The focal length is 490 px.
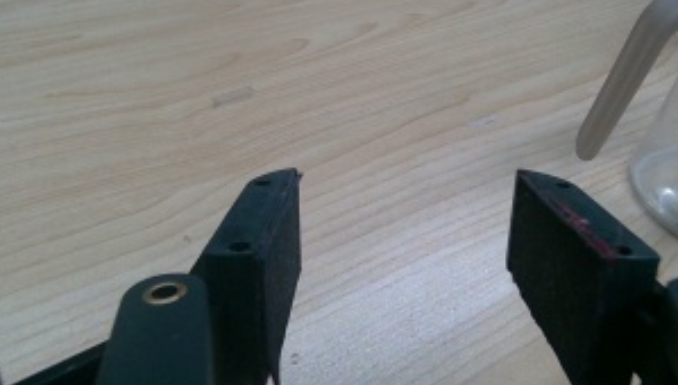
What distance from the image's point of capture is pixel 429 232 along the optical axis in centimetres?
19.2

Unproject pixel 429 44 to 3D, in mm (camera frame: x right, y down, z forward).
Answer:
(56, -91, 297)

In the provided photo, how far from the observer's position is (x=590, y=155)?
193 mm

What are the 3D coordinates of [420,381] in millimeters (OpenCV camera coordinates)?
(25, 58, 150)

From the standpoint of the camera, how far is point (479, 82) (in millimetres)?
269

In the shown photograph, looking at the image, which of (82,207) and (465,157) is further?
(465,157)

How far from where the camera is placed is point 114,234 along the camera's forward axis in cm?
18.5

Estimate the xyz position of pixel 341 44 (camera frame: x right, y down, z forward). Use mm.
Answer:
(2, -89, 292)

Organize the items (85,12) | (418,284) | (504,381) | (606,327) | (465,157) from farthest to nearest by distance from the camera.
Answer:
(85,12)
(465,157)
(418,284)
(504,381)
(606,327)

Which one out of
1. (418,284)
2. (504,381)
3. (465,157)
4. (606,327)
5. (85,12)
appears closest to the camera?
(606,327)

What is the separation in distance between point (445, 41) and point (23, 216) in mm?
240

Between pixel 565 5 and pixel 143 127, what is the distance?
0.30 m

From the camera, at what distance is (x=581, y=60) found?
0.29 meters

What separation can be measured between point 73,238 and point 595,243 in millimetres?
174

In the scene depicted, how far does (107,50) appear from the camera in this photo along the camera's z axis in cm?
27.5

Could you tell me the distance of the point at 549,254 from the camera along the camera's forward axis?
3.33 inches

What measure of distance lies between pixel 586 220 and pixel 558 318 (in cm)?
1.7

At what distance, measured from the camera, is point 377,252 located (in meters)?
0.18

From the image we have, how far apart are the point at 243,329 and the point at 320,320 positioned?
9.0cm

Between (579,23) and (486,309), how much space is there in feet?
0.82

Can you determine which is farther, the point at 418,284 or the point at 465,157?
the point at 465,157

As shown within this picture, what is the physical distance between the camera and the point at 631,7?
0.35m
